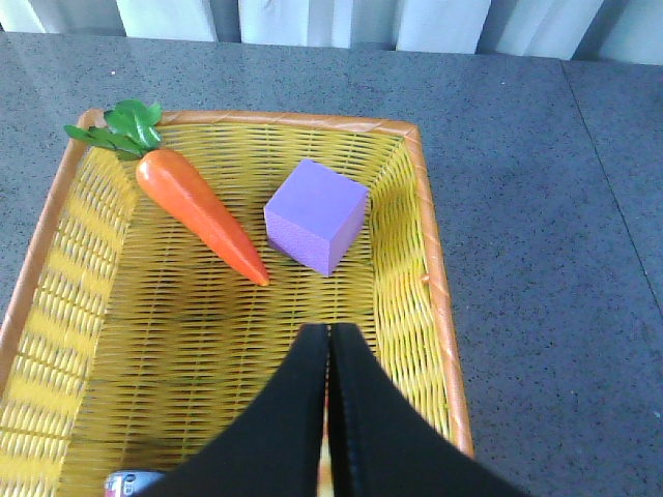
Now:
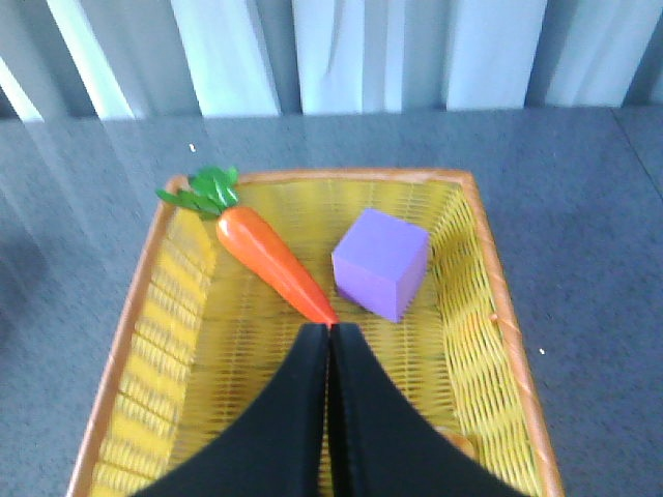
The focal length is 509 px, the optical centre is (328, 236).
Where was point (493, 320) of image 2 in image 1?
[424, 282]
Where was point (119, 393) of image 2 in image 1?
[18, 355]
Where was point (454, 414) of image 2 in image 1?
hidden
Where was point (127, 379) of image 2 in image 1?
[28, 338]
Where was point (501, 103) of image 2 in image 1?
[453, 47]
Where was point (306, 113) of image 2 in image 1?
[245, 42]
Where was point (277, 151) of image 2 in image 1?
[210, 83]
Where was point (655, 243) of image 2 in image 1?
[587, 204]
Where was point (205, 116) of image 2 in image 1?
[130, 37]
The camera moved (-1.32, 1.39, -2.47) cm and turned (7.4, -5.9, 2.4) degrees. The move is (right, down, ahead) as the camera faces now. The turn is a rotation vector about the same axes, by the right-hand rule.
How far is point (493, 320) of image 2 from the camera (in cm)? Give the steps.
Same point in image 1: (424, 282)
Lens distortion: small
Corrected for the turn = (424, 282) rotated by (-7.4, 5.9, -2.4) degrees = (486, 346)
Disparity in y = 346 - 320 = 26 px
Pixels from centre = 346 - 236 = 110 px
Depth = (focal length * move down - pixels from centre * move ahead) / disparity = (509 * 1.39 - 110 * (-2.47)) / 26 = (707.51 - (-271.7)) / 26 = 979.21 / 26 = 37.7 cm
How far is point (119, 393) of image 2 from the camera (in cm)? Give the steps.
Same point in image 1: (18, 355)
Lens distortion: small
Corrected for the turn = (18, 355) rotated by (-7.4, 5.9, -2.4) degrees = (82, 430)
Disparity in x = 82 - 119 = -37 px
Pixels from centre = 82 - 328 = -246 px
Depth = (focal length * move right - pixels from centre * move ahead) / disparity = (509 * (-1.32) - (-246) * (-2.47)) / (-37) = (-671.88 - 607.62) / (-37) = -1279.5 / (-37) = 34.6 cm
